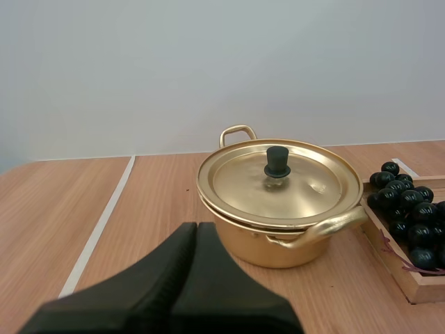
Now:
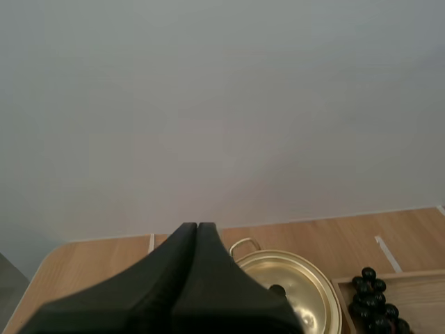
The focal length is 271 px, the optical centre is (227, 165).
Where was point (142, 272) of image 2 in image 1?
on the gripper
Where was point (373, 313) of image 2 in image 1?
[401, 200]
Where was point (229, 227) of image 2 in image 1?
hidden
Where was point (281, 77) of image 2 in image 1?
out of view
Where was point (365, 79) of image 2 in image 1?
out of view
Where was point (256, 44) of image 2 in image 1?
out of view
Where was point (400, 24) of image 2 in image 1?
out of view
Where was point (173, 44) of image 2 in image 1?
out of view
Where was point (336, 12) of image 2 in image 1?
out of view
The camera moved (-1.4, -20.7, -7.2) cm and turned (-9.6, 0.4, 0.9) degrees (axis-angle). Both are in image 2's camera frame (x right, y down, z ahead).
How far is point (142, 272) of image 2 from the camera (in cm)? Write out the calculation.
Match in image 1: it moves with the camera, so can't triangulate
Estimated depth ≈ 7.2 cm
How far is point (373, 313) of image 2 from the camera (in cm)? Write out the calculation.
Match in image 1: (401, 200)
Lens distortion: small
Without the rotation = (401, 200) rotated by (9.6, -0.4, -0.9) degrees = (397, 152)
Disparity in y = 152 - 313 = -161 px
Pixels from centre = 152 - 165 = -13 px
Depth = (focal length * move down - pixels from centre * move ahead) / disparity = (271 * (-20.7) - (-13) * (-7.2)) / (-161) = (-5609.7 - 93.6) / (-161) = -5703.3 / (-161) = 35.4 cm
